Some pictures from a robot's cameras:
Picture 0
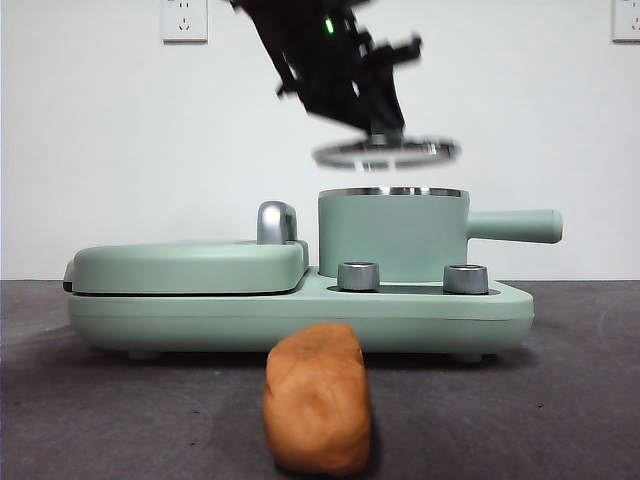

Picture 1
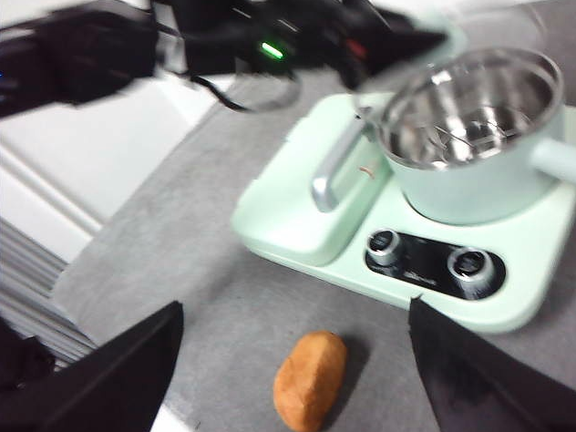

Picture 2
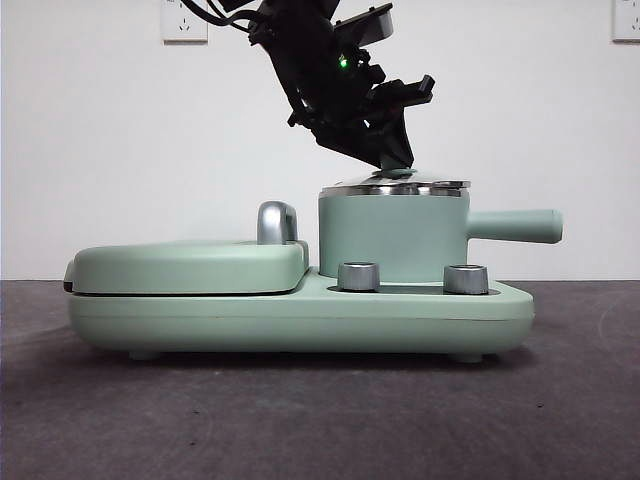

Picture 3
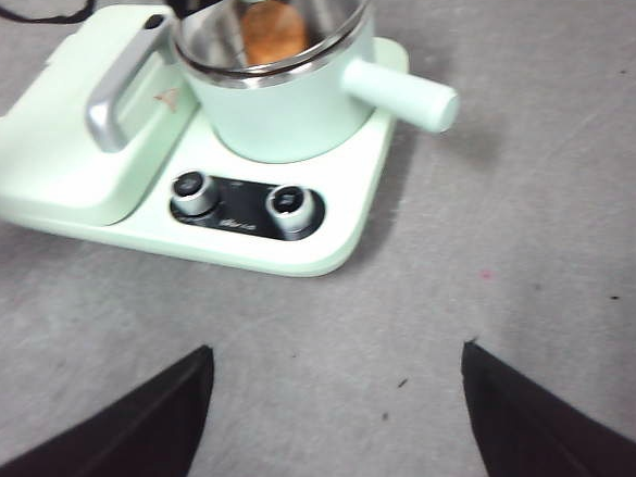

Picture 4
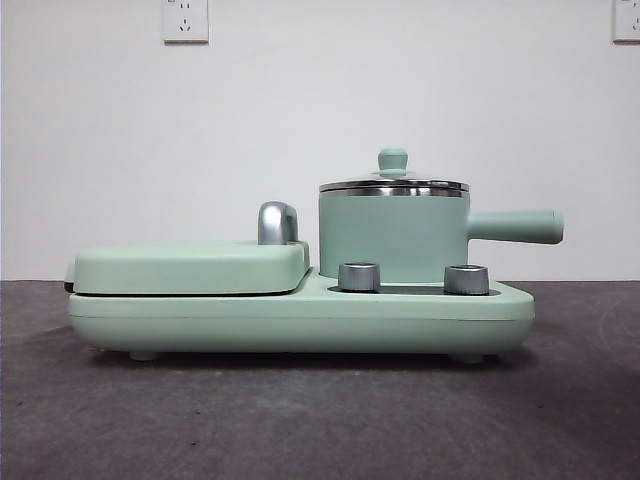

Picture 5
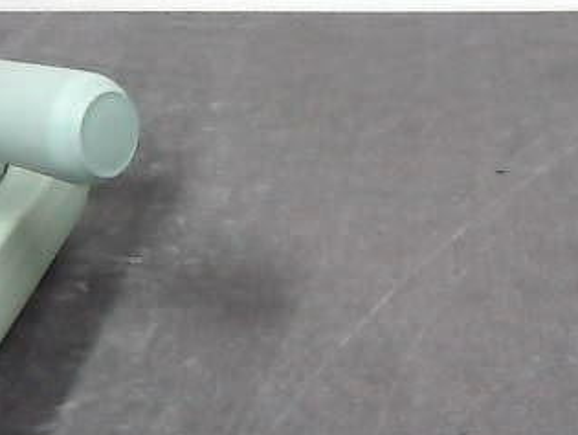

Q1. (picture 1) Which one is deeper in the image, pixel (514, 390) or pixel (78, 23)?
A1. Looks like pixel (78, 23).

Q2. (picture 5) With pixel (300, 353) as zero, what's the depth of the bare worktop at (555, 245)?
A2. By about 5.2 centimetres.

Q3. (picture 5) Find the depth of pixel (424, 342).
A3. Estimated at 32.3 centimetres.

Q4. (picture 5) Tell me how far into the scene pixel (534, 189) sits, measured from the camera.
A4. Close to 42.4 centimetres.

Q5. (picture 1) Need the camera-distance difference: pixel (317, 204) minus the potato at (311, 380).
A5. 6.5 centimetres behind.

